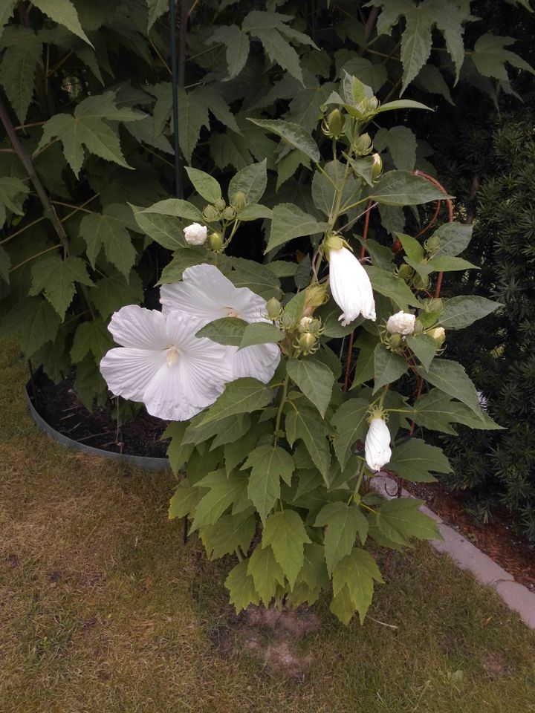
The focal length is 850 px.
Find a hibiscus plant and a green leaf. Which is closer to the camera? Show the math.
Hibiscus plant: at (290, 360), depth ≈ 143.1 cm
Green leaf: at (89, 131), depth ≈ 173.3 cm
Depths: 143.1 < 173.3
Answer: hibiscus plant
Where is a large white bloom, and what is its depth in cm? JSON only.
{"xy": [164, 362], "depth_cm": 155.6}
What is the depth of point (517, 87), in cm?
221.0
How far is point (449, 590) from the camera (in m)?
2.179
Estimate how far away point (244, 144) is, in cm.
202.1
